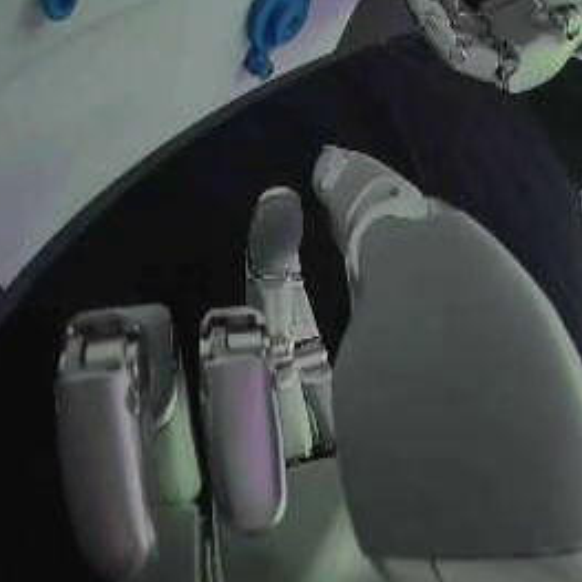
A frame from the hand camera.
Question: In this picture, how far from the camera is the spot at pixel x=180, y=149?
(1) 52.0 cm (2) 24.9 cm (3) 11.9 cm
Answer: (2)

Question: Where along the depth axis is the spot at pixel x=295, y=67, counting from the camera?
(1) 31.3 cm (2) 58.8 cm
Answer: (1)

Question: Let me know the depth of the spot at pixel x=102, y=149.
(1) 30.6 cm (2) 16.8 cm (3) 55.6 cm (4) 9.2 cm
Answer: (2)

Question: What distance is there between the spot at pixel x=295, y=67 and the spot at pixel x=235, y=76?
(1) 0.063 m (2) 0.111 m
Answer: (2)

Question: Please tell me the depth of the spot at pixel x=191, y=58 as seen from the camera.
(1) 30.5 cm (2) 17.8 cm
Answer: (2)

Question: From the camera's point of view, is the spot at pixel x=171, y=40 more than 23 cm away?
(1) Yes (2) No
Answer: (2)

